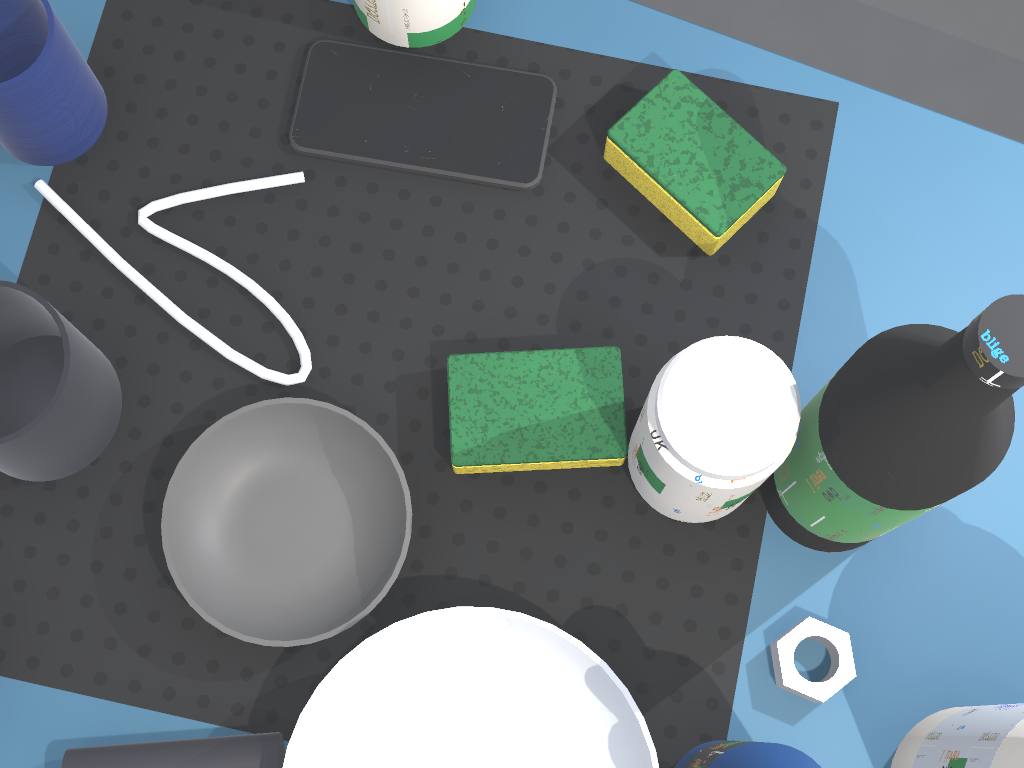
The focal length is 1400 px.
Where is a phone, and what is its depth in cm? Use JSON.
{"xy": [423, 115], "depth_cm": 82.2}
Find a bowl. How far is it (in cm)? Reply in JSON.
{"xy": [286, 522], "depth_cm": 76.8}
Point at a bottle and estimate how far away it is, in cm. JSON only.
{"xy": [901, 429], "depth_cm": 56.4}
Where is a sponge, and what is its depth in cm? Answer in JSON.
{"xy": [693, 161], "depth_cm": 78.4}
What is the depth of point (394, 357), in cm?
79.5
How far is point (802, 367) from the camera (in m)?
0.794
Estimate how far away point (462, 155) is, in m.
0.816
